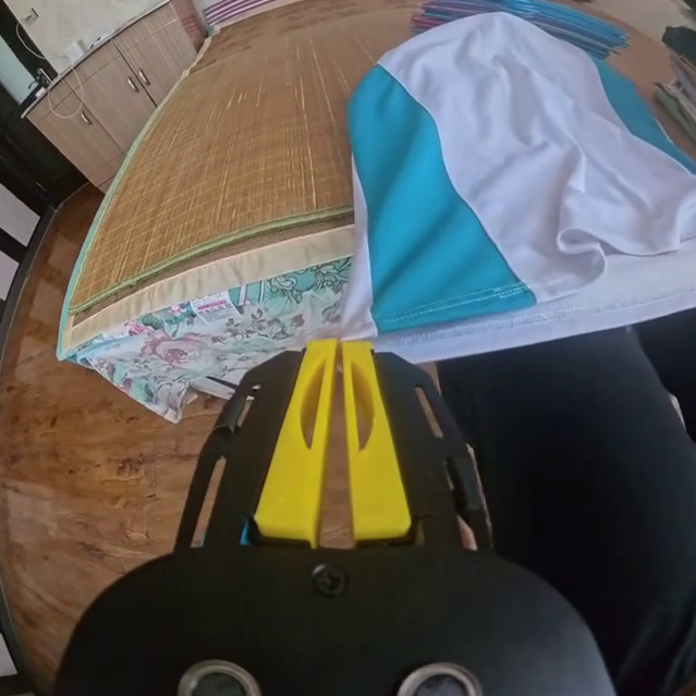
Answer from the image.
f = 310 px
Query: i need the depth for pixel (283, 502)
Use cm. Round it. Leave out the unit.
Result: 7
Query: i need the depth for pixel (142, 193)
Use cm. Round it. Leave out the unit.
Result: 43
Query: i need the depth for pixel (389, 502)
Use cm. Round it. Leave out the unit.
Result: 7
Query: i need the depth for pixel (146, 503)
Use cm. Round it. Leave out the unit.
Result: 78
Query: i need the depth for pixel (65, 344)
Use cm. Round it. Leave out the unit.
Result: 35
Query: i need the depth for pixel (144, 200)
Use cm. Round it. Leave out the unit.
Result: 41
